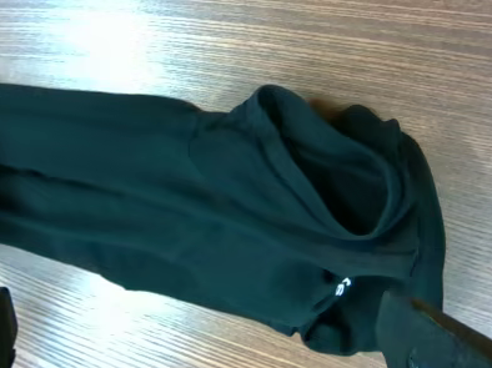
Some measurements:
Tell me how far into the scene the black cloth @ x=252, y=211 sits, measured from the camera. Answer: 30.9 cm
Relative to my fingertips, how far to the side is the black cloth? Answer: 3.4 cm right
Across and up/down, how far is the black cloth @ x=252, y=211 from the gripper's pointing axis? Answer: 3.4 cm right and 9.2 cm down
